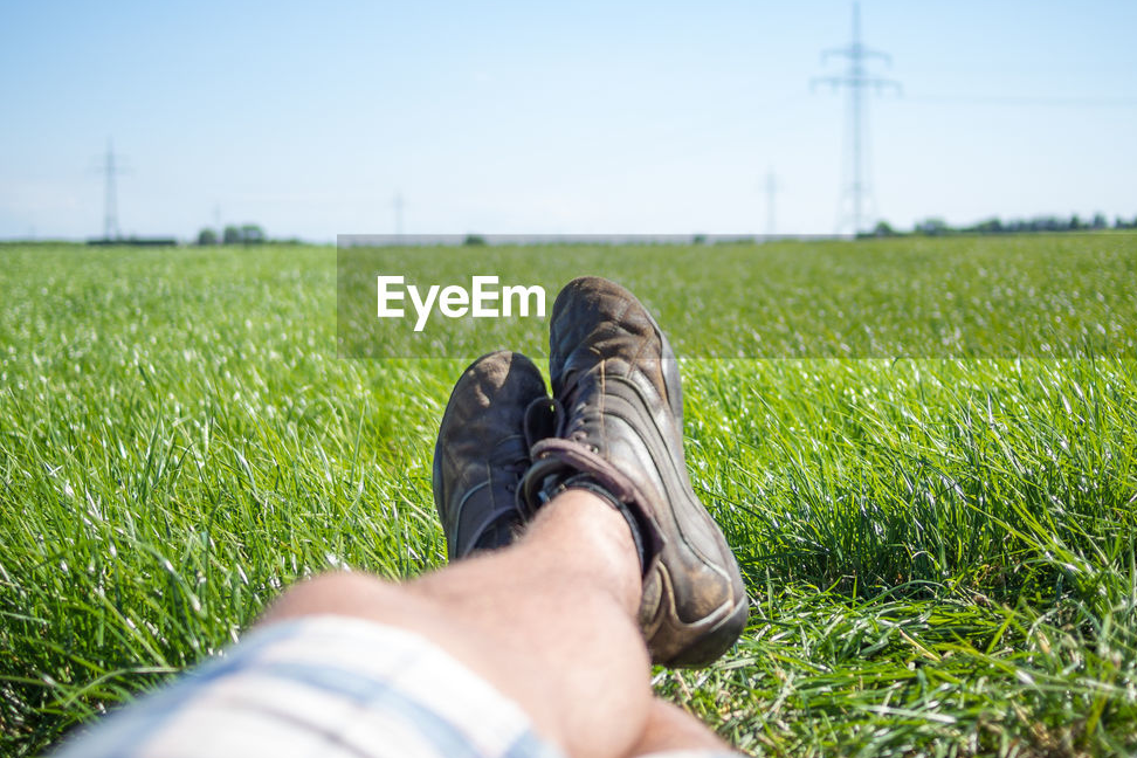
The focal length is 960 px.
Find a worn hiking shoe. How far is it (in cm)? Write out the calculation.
Pixel: (636, 466)
Opposite edges: (571, 283), (705, 663)
Span in pixels = √((705 - 571)² + (663 - 283)²) = 403 px
Physical span ≈ 28.0 cm
Depth = focal length · physical span / span in pixels = 960 · 28.0 / 403 = 66.7 cm
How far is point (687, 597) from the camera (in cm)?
57.0
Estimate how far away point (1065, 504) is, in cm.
66.6
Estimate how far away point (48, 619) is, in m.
0.576
